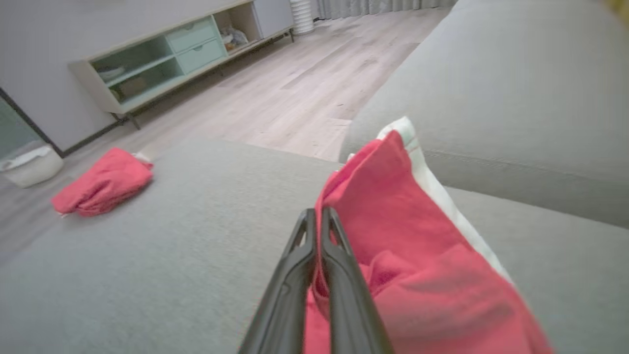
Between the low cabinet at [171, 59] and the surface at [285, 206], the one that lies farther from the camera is the low cabinet at [171, 59].
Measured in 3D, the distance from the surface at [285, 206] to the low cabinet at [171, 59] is 2.18 metres.
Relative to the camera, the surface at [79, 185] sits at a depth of 0.39 metres.
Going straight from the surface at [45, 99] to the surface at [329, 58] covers 2.07 metres.
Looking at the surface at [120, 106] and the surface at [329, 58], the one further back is the surface at [329, 58].
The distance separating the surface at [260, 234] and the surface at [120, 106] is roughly 1.96 metres.
